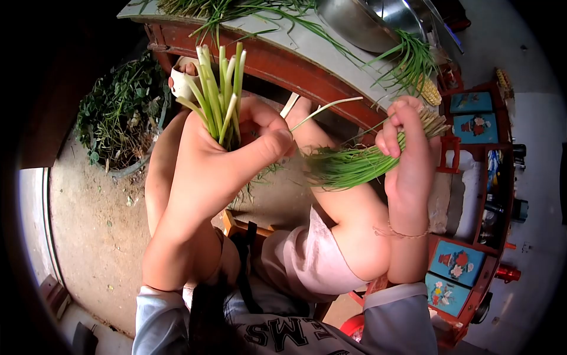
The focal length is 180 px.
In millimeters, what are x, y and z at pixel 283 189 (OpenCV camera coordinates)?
(-67, 29, 836)

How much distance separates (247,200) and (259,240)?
0.928 feet

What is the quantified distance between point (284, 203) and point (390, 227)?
0.659 metres

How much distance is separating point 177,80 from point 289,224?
0.759m

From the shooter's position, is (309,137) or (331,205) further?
(309,137)

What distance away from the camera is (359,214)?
291mm

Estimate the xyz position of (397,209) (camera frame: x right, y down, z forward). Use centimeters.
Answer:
(10.7, 2.8, 17.5)

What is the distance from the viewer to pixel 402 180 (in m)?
0.149

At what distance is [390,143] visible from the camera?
6.30 inches

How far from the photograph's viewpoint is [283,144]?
110 mm

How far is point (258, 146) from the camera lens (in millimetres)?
103

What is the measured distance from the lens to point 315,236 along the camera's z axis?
0.325 metres

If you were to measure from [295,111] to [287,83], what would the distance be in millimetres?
135

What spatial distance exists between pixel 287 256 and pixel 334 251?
4.21 inches

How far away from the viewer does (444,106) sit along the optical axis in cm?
179.9

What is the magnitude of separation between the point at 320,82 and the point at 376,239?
0.980 ft

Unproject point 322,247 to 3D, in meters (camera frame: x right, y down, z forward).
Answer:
(0.044, 0.115, 0.312)

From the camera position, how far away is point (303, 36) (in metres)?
0.284

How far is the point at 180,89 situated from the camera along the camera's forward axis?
350mm
